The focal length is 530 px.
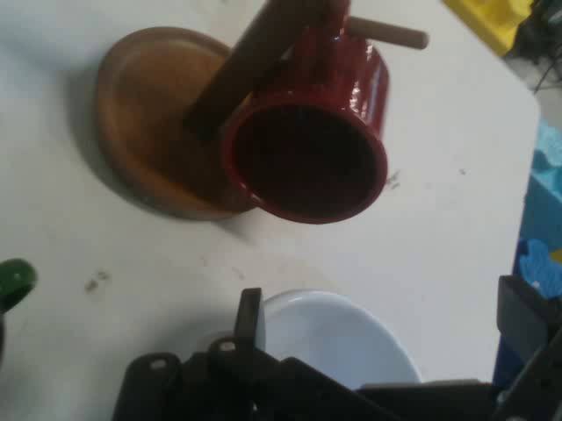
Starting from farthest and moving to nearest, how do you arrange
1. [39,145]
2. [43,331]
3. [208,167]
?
[208,167] → [39,145] → [43,331]

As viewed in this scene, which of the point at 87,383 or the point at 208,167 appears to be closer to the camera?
the point at 87,383

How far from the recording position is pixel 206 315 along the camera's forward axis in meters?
0.33

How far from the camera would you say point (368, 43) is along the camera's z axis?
0.32 metres

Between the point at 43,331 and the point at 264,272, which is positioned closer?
the point at 43,331

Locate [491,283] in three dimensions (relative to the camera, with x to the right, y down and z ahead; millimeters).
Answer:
(195, 69, 498)

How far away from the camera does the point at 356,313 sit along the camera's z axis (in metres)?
0.34

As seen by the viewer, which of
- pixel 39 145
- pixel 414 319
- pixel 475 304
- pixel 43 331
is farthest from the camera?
pixel 475 304

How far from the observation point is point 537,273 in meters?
0.94

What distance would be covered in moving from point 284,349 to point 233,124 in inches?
5.93

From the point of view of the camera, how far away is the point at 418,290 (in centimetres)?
44.3

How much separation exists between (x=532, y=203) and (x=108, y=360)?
3.558 ft

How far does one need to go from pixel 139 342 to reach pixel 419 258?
25.5 centimetres

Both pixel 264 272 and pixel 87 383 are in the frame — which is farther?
pixel 264 272

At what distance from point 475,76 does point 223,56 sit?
0.37 m

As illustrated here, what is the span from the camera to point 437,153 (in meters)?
0.54

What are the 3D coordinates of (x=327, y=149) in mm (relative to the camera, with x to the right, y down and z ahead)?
(32, -42, 366)

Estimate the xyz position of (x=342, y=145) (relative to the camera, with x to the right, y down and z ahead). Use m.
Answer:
(0.041, -0.044, 0.359)

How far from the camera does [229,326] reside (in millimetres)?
339

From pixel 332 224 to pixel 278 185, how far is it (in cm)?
8.6

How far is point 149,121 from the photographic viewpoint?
1.130ft

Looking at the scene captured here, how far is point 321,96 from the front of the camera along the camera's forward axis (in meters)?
0.28

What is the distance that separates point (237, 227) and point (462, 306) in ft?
0.73
